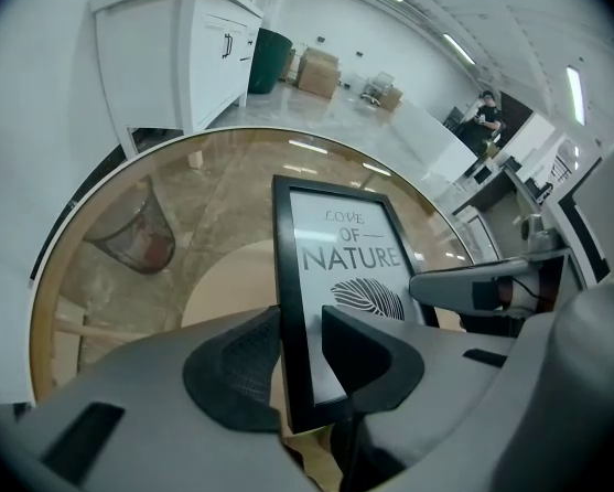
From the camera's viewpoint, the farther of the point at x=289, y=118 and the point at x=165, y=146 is the point at x=289, y=118.
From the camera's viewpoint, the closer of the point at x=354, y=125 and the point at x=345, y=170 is the point at x=345, y=170.
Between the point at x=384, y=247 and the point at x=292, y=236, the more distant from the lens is the point at x=384, y=247.
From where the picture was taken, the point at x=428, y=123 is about 1.74 m away.
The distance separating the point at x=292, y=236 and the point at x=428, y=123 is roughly 3.02 m.
